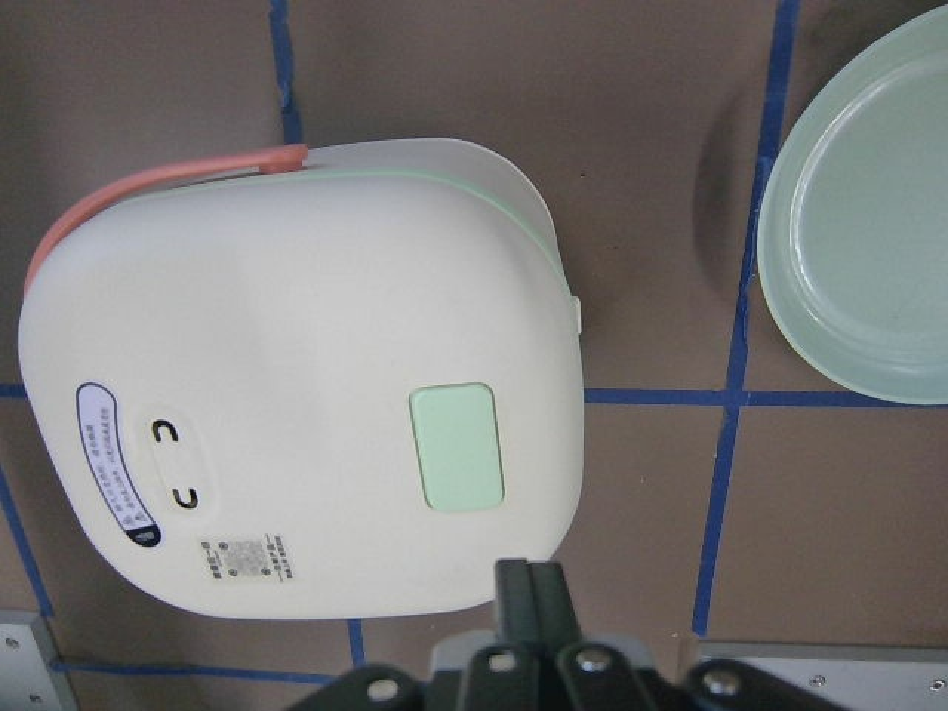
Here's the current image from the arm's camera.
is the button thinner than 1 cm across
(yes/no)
No.
